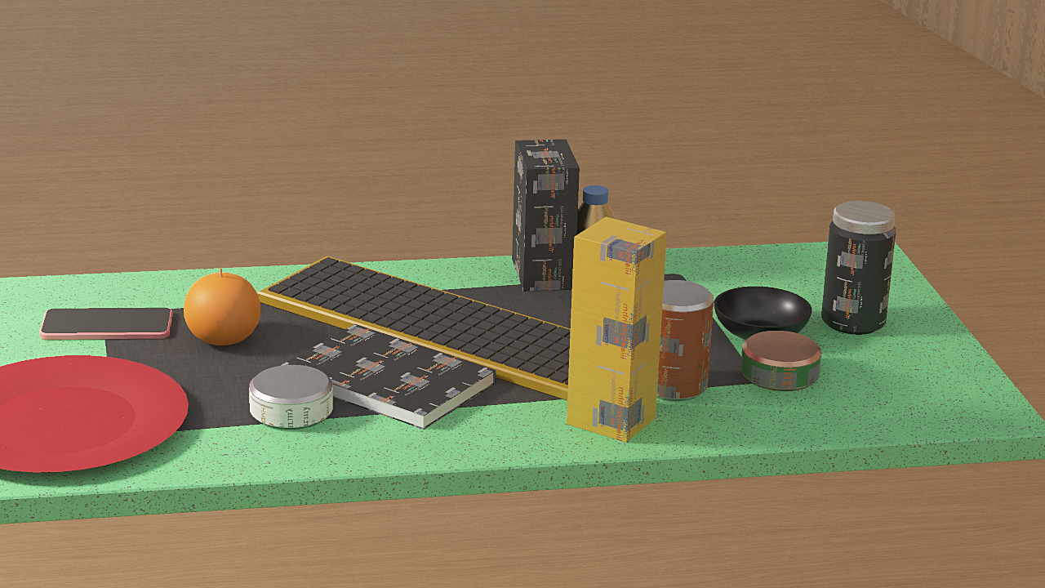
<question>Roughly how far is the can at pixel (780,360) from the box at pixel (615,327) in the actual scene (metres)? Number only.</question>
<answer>0.23</answer>
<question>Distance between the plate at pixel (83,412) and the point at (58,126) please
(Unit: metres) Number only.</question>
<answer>3.02</answer>
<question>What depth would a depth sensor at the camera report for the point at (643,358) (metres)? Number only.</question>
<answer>2.13</answer>
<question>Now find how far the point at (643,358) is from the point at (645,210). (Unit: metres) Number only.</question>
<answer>2.57</answer>
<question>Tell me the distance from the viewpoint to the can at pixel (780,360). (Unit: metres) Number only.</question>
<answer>2.25</answer>
